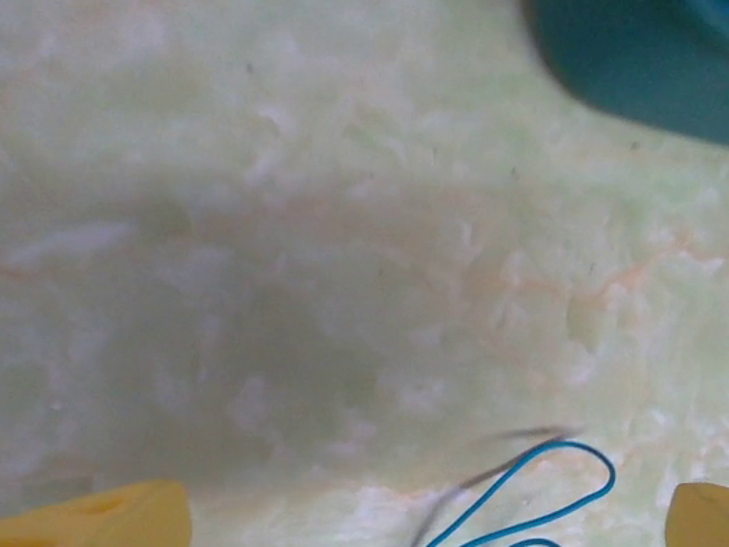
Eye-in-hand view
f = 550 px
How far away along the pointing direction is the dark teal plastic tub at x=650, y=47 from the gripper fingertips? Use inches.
That'd be 4.0 in.
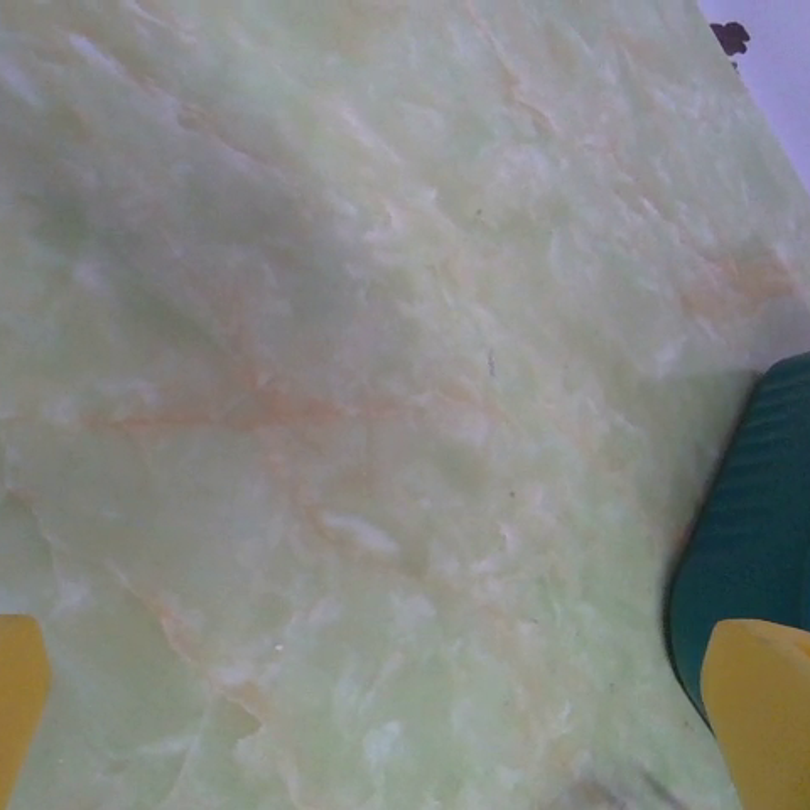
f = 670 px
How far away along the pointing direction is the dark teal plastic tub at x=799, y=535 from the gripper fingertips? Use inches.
That'd be 5.1 in.
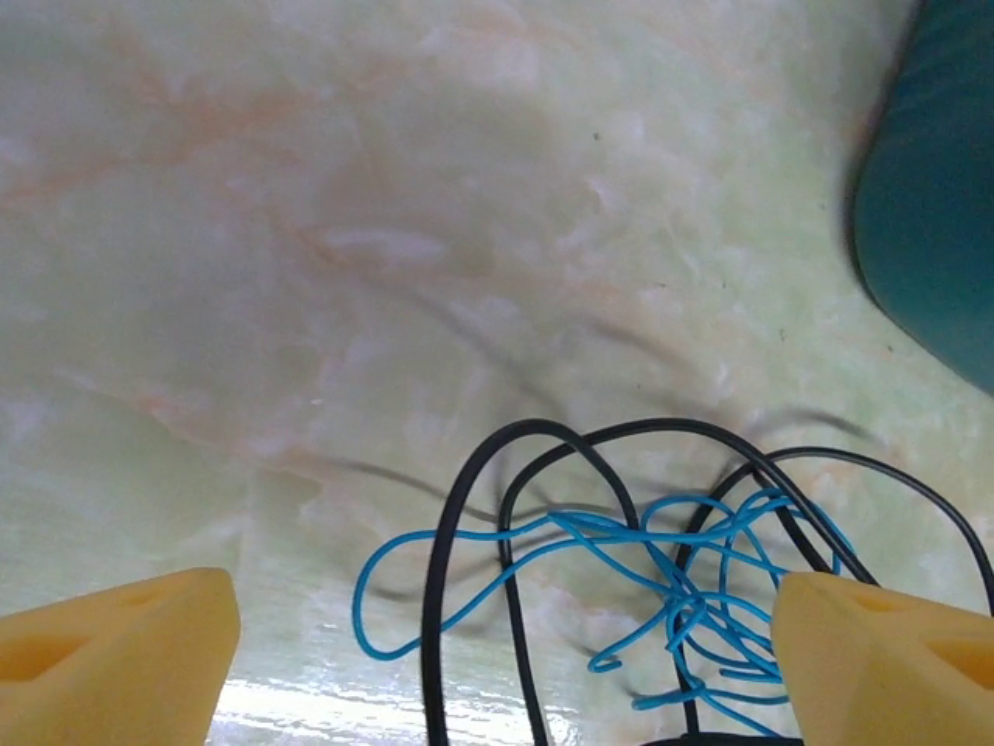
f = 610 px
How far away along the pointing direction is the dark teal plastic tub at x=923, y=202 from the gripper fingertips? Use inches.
That'd be 4.6 in.
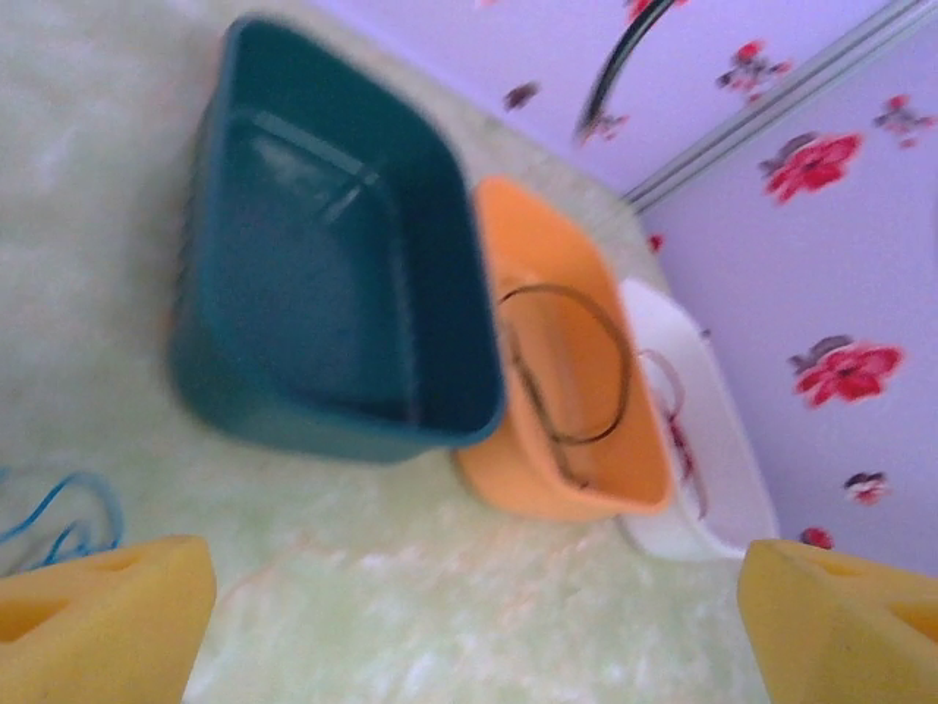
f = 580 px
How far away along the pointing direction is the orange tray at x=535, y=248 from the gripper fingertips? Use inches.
That'd be 15.7 in.
